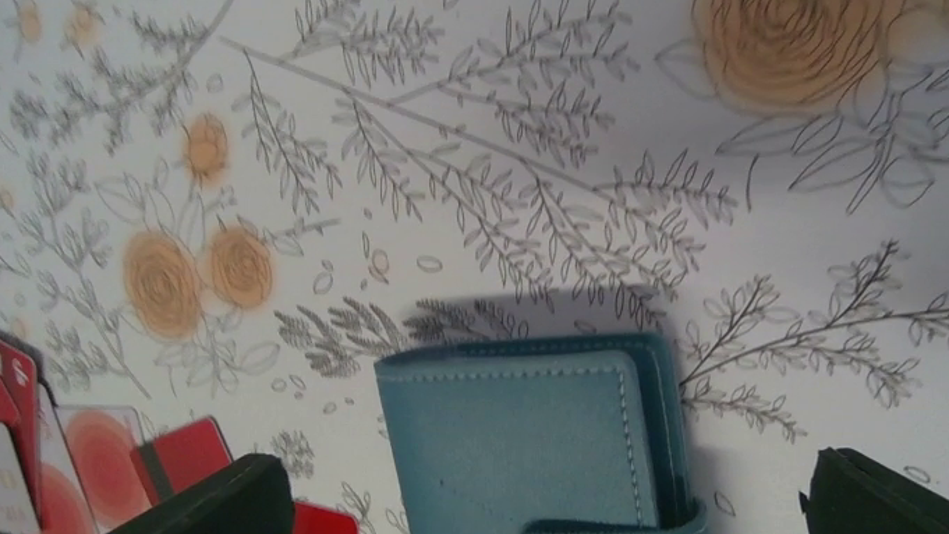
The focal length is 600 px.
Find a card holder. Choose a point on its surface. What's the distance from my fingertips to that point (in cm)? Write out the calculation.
Where the fingertips would meet: at (555, 483), depth ~ 9.5 cm
Card holder: at (555, 512), depth ~ 14.1 cm
Forward = object depth - fingertip depth = 14.1 - 9.5 = 4.6 cm
Right of the fingertips ~ 0.1 cm
Down from the fingertips ~ 2.3 cm
Distance = sqrt(forward**2 + right**2 + down**2) = sqrt(4.6**2 + 0.1**2 + 2.3**2) = 5.1 cm
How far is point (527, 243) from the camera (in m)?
0.153
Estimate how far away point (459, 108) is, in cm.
15.3
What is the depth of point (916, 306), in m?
0.122
